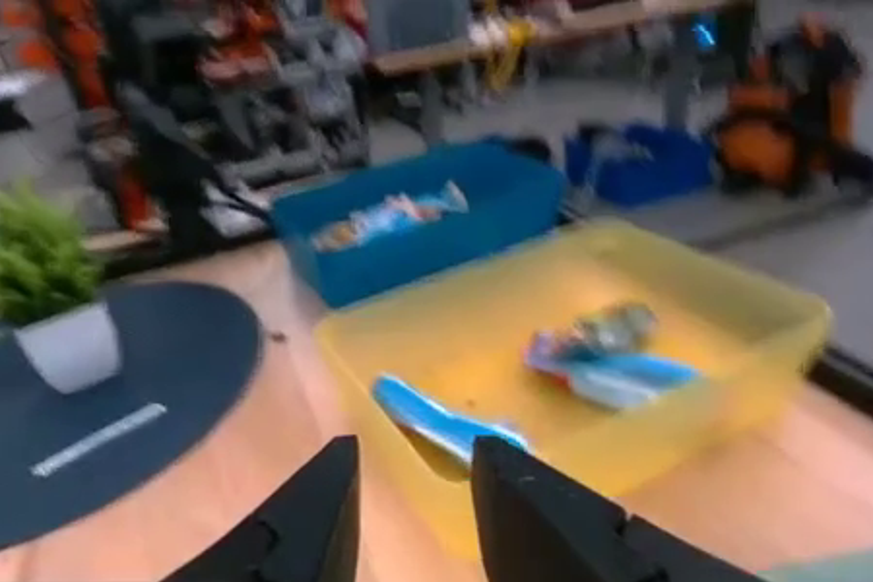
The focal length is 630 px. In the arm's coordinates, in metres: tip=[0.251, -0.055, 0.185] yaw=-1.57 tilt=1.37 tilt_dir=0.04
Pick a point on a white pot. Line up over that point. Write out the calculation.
White pot: pixel (70, 342)
Spot straight below the gripper: below the picture
Error right in the picture: about -0.260 m
Error up in the picture: about 0.330 m
Picture right, in the arm's axes = (cos(yaw), sin(yaw)) = (cos(-1.57), sin(-1.57)) = (0.001, -1.000)
Picture up, in the arm's axes = (-sin(yaw), cos(yaw)) = (1.000, 0.001)
Move = error right * picture right + error up * picture up = -0.260 * (0.001, -1.000) + 0.330 * (1.000, 0.001) = (0.330, 0.260) m
Goal = tip + move = (0.251, -0.055) + (0.330, 0.260) = (0.581, 0.205) m
Distance to move = sqrt(0.330^2 + 0.260^2) = 0.420 m
Already lined up (within 0.02 m)? 0.420 >= 0.02, so no
